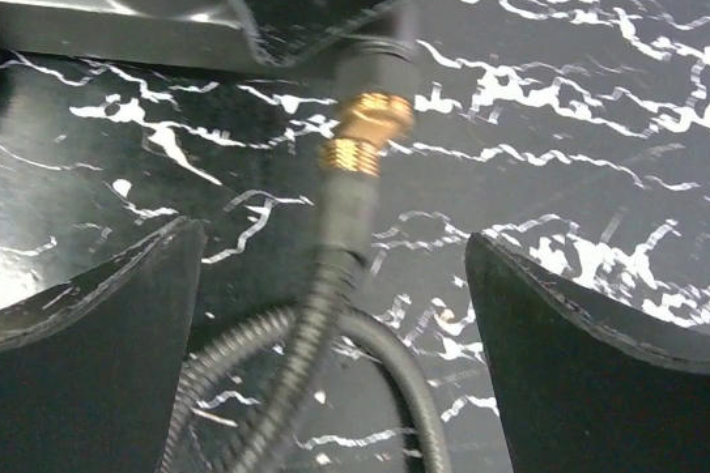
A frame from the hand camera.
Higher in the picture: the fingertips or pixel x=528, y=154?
Pixel x=528, y=154

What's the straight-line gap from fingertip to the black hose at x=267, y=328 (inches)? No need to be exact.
About 4 inches

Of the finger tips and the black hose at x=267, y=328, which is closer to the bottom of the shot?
The black hose at x=267, y=328

